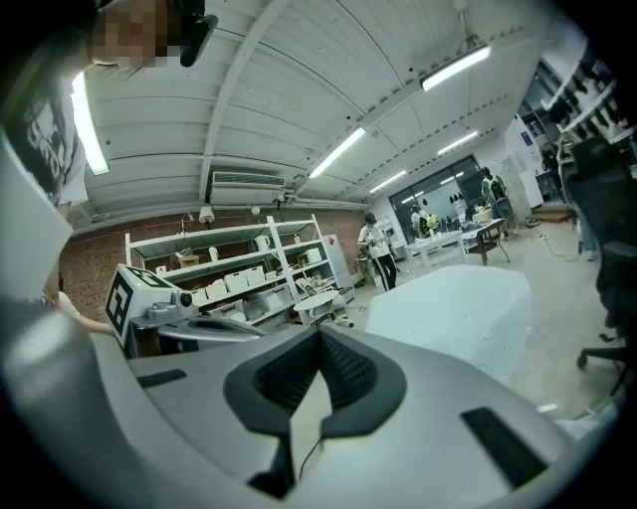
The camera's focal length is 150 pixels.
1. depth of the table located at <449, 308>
0.381 meters
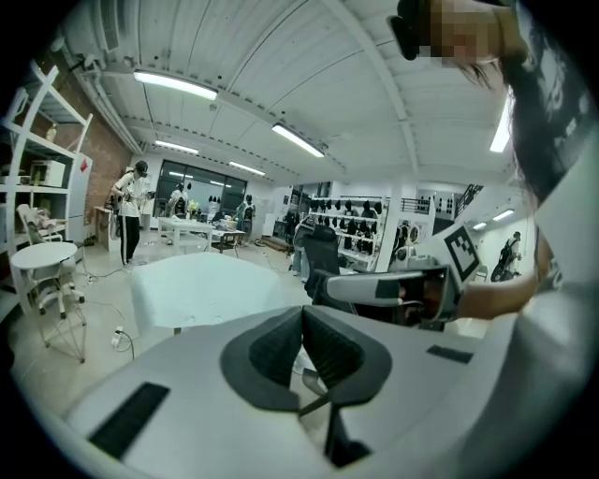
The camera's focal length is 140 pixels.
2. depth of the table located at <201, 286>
0.478 meters
